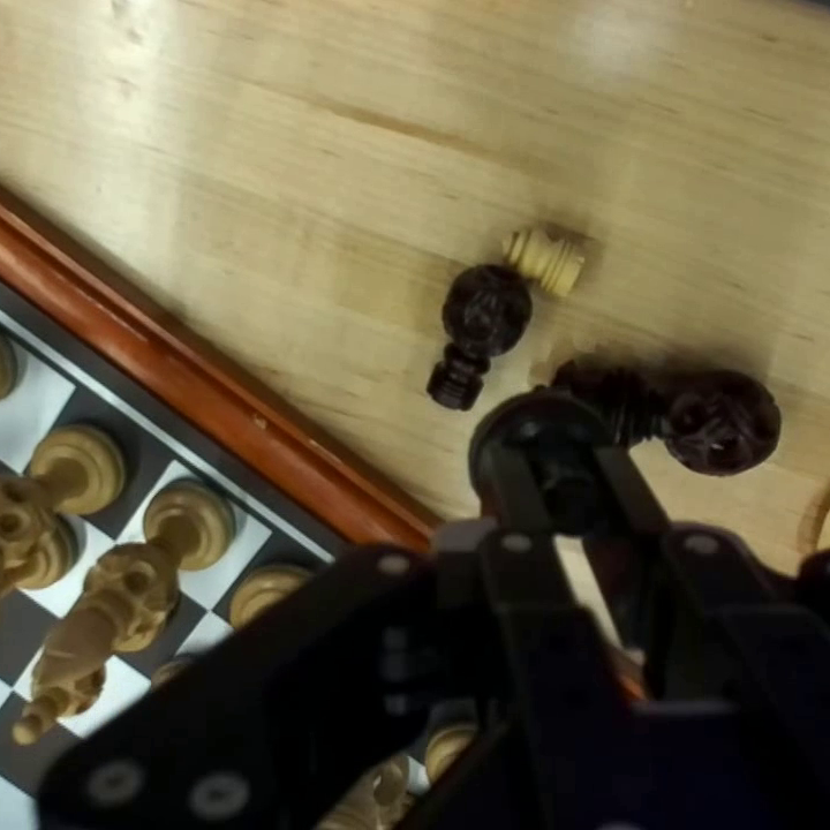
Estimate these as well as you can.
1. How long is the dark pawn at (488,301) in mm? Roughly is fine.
about 48 millimeters
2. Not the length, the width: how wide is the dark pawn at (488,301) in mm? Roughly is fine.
about 20 millimeters
